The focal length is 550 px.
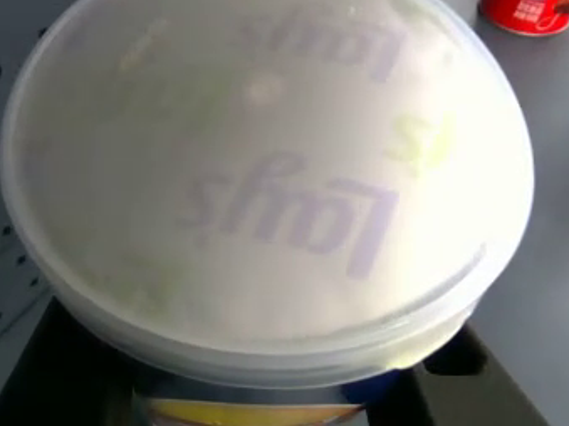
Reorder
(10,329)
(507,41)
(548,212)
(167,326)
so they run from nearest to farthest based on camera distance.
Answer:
(167,326), (10,329), (548,212), (507,41)

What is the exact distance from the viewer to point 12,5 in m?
0.182

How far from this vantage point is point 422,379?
0.078 meters

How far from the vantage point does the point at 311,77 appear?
2.83 inches

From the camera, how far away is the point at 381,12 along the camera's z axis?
7.9 cm

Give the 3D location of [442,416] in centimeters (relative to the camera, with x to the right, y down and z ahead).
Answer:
(2.0, 2.6, 7.4)

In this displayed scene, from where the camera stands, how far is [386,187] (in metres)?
0.068

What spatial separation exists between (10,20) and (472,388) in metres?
0.187

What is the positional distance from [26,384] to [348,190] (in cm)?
5.0

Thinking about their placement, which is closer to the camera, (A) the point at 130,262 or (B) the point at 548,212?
(A) the point at 130,262

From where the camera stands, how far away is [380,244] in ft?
0.216

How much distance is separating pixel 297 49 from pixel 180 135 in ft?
0.065

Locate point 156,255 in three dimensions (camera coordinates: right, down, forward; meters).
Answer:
(-0.015, 0.005, 0.061)

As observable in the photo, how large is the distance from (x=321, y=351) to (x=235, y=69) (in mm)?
37

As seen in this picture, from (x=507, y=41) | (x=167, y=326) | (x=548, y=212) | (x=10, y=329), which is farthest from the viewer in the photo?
(x=507, y=41)

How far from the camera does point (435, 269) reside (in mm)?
66

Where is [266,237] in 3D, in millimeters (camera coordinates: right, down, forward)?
(-2, 3, 64)

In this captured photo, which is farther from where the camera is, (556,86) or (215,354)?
(556,86)

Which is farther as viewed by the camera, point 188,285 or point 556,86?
point 556,86

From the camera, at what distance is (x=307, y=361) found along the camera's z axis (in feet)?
0.200

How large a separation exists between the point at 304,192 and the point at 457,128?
0.072 feet

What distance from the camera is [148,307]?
5.9 centimetres
